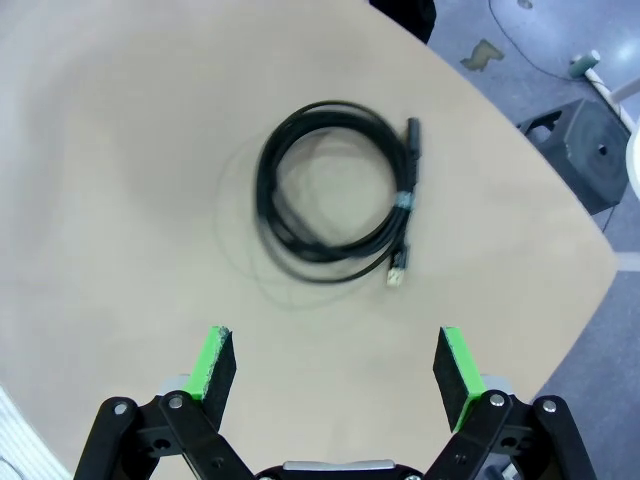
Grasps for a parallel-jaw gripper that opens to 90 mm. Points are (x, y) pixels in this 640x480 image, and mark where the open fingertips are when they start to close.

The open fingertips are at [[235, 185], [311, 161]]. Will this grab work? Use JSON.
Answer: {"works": true}

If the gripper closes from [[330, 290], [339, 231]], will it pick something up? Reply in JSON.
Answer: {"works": true}

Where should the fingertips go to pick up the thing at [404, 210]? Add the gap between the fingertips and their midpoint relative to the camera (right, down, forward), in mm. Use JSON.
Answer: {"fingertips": [[378, 195], [423, 203]], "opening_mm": 38, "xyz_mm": [66, -40, 292]}

